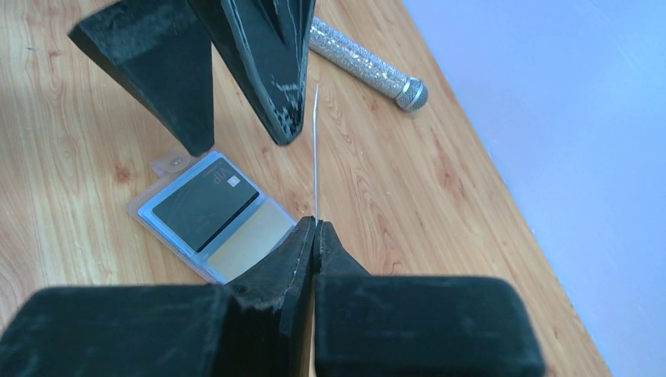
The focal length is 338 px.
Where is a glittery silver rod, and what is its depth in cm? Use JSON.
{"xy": [365, 59], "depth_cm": 49.1}
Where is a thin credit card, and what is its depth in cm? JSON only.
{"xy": [315, 173], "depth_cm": 38.9}
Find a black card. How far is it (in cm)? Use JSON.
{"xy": [206, 206], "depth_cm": 30.6}
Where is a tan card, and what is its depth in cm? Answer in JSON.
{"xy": [246, 244], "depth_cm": 30.8}
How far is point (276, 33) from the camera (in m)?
0.12
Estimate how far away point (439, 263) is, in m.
0.44
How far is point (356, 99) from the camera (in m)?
0.50
